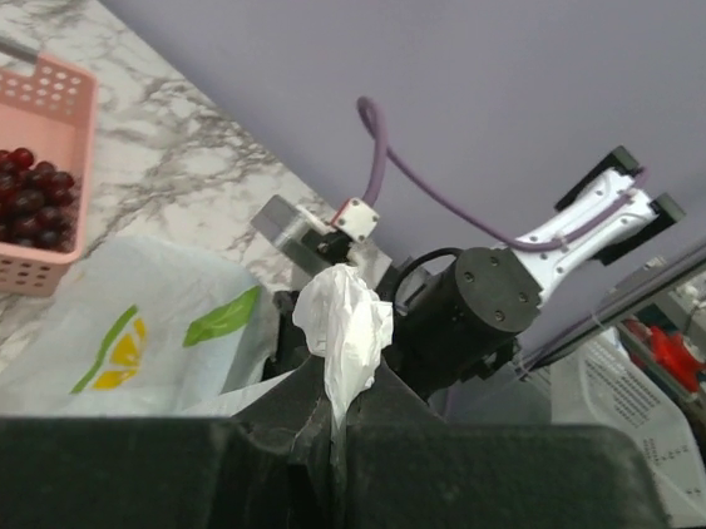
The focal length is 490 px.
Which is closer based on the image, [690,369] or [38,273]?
[38,273]

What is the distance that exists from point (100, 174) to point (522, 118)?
1.943ft

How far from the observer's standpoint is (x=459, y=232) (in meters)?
0.861

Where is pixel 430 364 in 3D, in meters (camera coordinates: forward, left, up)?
(0.299, -0.048, -0.061)

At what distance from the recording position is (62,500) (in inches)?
1.22

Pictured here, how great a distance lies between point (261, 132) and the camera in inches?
35.05

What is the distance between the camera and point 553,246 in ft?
1.305

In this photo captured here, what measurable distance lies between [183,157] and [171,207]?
0.113 meters

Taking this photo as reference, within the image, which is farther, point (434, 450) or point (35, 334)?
point (35, 334)

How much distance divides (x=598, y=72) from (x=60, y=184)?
0.679m

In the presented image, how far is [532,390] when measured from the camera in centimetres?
89.8

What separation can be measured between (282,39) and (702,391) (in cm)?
135.6

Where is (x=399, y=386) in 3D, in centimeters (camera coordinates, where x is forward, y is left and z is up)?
(9.8, -0.9, -2.5)

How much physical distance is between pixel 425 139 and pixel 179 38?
466mm

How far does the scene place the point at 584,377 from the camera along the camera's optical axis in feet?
2.830

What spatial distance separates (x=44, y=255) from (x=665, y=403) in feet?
3.633

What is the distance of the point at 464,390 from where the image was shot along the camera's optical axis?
79.3 cm

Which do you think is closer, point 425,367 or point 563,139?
point 425,367

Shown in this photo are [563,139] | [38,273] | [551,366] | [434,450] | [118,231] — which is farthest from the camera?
[551,366]

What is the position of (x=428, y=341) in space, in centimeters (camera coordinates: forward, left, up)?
(29.0, -4.5, -4.6)

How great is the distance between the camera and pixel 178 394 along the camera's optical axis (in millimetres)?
297

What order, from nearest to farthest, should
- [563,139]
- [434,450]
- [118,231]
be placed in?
[434,450]
[118,231]
[563,139]

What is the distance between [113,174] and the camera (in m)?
0.649
